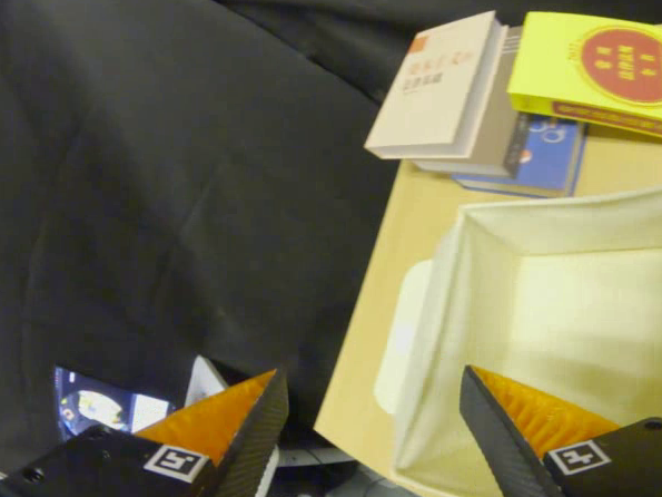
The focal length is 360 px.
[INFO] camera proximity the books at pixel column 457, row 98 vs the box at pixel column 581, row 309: The box.
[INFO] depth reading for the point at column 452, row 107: 38.2 cm.
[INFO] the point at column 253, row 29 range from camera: 67.6 cm.
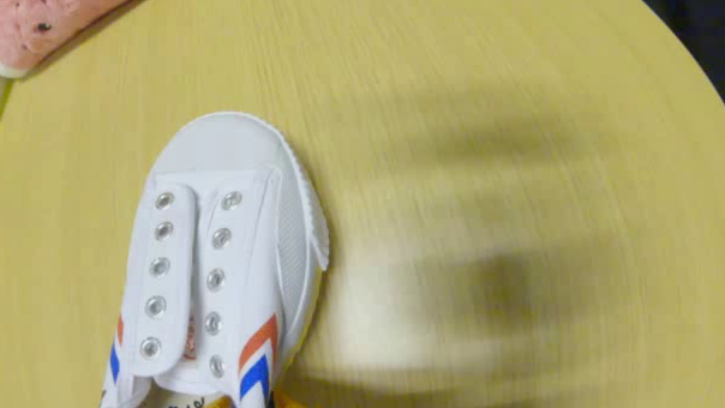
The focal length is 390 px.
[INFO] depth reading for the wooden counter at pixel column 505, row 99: 18.6 cm.
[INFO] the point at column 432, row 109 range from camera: 19.2 cm.
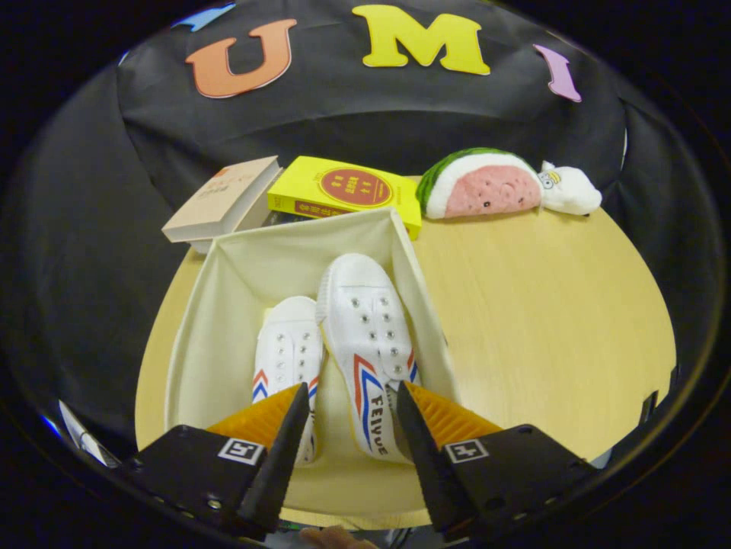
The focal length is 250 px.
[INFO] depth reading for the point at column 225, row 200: 35.5 cm.
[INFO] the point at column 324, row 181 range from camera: 40.9 cm.
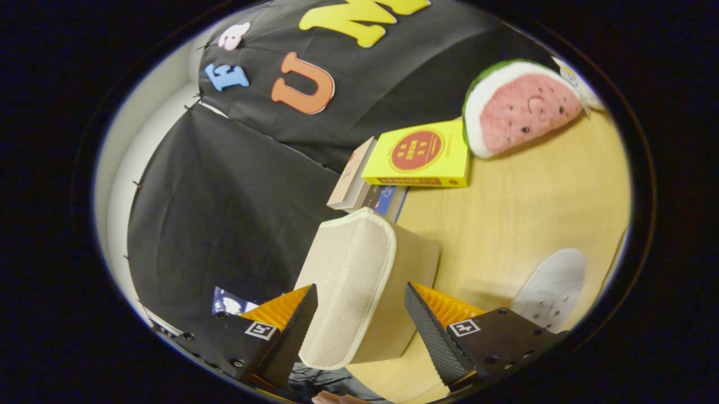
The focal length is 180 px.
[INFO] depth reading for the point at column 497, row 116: 18.6 cm.
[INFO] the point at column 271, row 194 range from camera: 88.5 cm.
